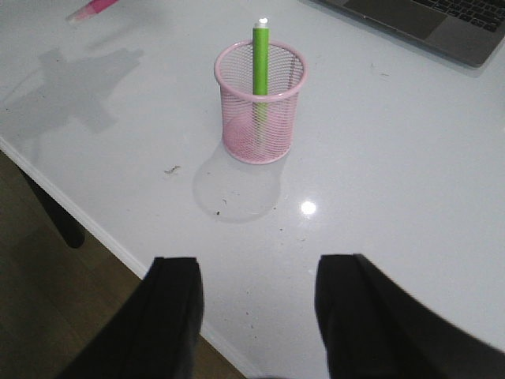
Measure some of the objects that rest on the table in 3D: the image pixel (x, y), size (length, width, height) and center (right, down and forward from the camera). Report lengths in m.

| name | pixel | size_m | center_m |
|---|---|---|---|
| pink mesh pen holder | [257, 129] | [0.085, 0.085, 0.101] | [0.007, -0.088, 0.411] |

